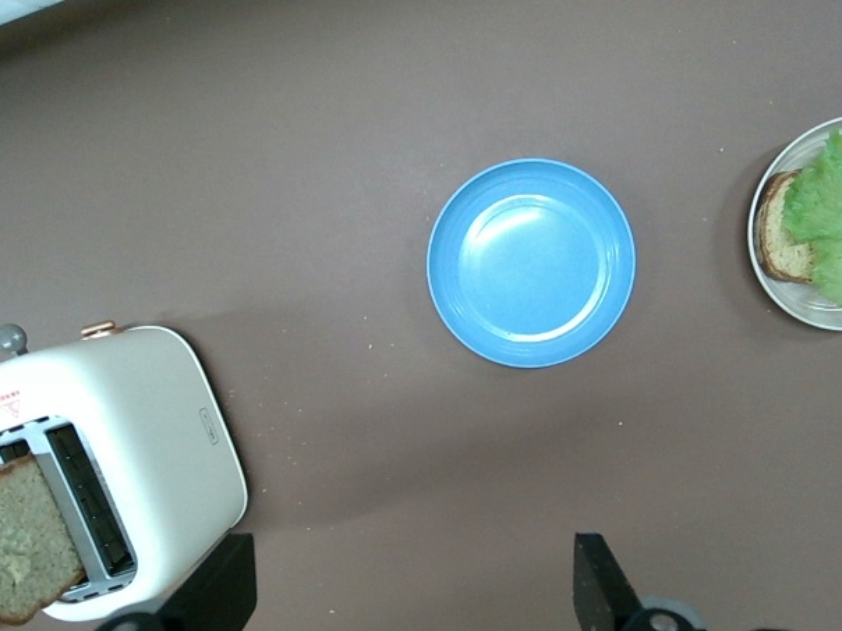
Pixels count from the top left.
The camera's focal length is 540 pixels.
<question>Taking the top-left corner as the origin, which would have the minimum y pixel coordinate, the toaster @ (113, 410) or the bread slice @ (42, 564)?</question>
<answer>the toaster</answer>
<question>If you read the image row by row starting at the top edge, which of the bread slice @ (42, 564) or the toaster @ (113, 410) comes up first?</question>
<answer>the toaster</answer>
